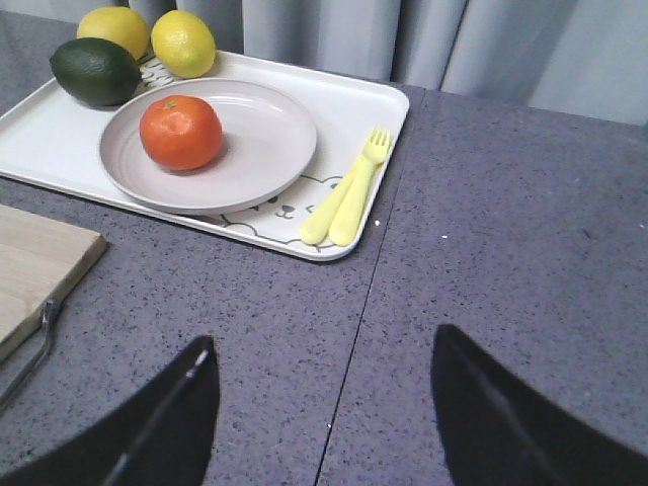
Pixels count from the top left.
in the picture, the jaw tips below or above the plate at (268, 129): below
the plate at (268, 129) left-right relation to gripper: left
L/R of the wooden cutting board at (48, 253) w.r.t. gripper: left
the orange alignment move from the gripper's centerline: left: 12 centimetres; up: 0 centimetres
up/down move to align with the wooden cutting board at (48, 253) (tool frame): down: 8 centimetres
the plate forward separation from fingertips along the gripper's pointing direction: 42 centimetres
